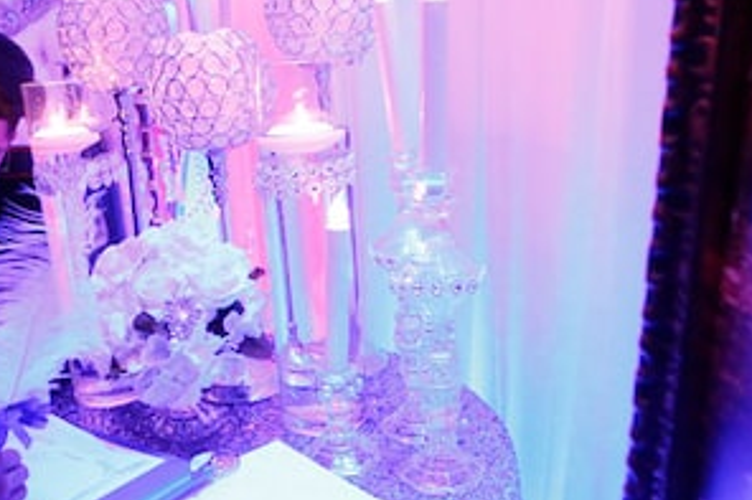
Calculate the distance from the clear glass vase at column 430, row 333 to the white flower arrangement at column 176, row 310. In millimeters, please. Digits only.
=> 307
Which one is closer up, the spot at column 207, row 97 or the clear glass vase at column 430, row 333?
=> clear glass vase at column 430, row 333
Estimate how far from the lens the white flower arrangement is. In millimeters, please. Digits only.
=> 1192
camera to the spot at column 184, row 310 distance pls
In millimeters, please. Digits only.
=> 1191
